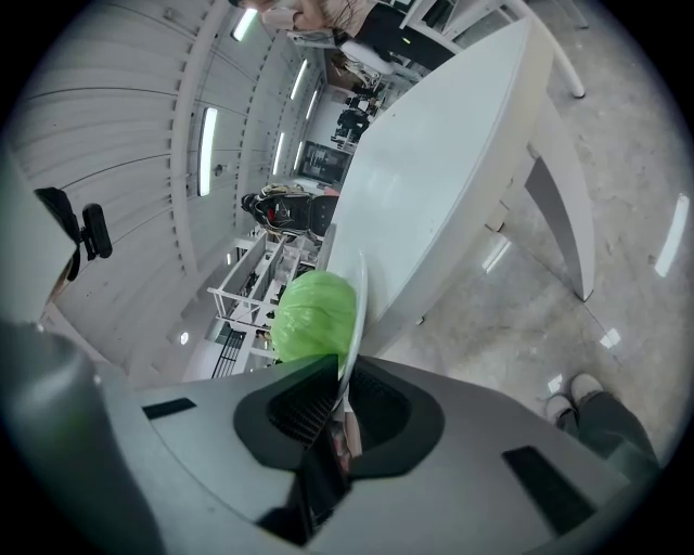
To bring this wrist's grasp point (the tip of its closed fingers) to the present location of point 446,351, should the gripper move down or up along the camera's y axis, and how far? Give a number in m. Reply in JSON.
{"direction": "down", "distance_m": 0.373}

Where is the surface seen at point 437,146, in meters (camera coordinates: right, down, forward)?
(0.063, -0.087, 0.085)

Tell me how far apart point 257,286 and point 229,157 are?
276.7cm

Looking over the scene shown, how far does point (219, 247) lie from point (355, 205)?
13.169ft

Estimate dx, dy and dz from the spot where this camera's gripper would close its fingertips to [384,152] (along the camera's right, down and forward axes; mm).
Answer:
(62, -225, 88)

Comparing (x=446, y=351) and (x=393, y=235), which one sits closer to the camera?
(x=393, y=235)

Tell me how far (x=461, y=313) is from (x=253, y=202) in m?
1.738

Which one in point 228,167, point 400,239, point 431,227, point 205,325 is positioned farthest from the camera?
point 205,325

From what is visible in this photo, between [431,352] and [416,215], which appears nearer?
[416,215]

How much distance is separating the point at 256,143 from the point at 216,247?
278.8 cm

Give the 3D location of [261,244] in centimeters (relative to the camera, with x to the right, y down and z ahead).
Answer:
(-174.8, -64.9, 319.3)

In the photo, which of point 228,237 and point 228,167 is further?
point 228,237

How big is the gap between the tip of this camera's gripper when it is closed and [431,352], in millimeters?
1032

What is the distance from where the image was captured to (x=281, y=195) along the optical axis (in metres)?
1.144

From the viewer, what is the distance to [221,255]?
3.015 m

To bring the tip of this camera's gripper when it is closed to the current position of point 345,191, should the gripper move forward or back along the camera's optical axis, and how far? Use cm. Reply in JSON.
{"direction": "forward", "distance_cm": 36.1}

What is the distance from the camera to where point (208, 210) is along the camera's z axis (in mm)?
2492

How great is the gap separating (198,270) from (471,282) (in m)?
3.816

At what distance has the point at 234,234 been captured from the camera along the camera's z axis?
3619mm

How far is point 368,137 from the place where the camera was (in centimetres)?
34.5

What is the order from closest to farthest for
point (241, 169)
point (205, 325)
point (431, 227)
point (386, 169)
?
point (431, 227), point (386, 169), point (241, 169), point (205, 325)

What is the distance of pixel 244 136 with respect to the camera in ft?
8.248

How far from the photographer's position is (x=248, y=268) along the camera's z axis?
2.745m

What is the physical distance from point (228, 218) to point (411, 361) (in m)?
4.426

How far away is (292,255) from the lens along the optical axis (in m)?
3.073

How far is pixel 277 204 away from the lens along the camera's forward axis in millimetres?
1170

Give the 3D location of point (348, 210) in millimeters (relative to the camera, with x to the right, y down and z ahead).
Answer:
(7, -134, 327)
